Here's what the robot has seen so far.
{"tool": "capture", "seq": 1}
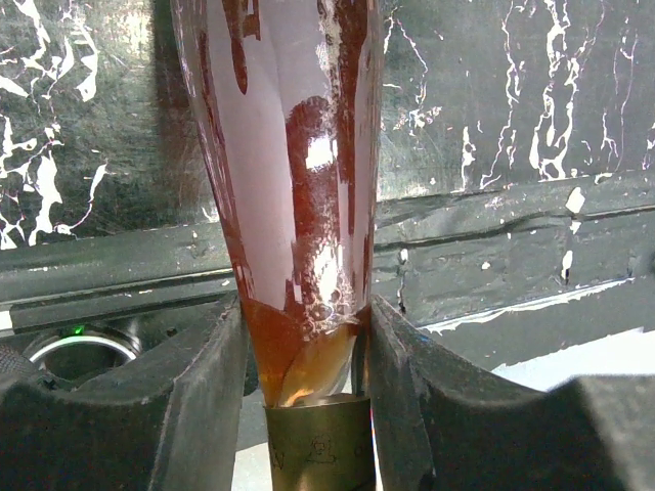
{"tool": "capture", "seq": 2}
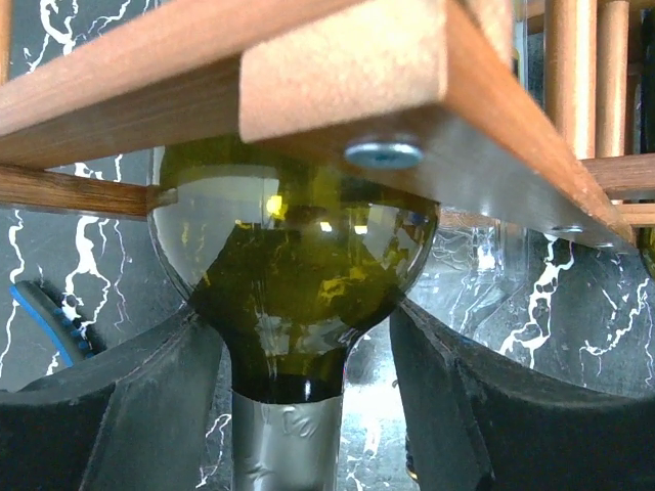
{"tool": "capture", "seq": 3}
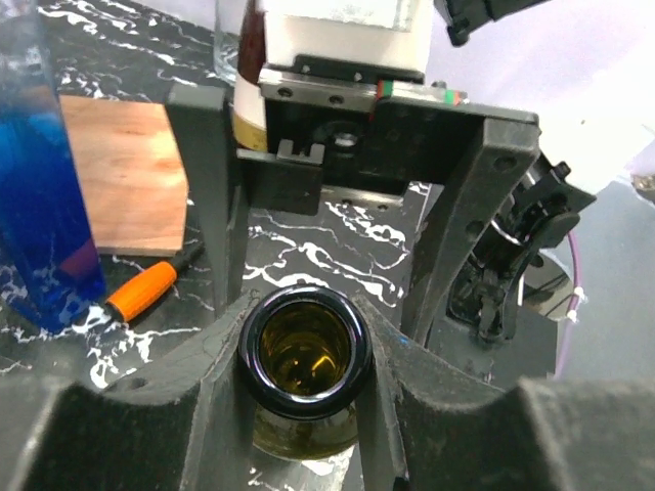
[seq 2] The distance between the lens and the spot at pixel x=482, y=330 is 288 mm.
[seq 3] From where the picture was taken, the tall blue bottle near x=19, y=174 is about 248 mm away.
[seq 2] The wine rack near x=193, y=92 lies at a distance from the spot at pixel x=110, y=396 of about 47 mm.
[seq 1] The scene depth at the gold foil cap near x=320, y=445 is 121 mm.
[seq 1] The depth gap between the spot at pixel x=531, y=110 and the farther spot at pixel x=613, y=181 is 55 mm.
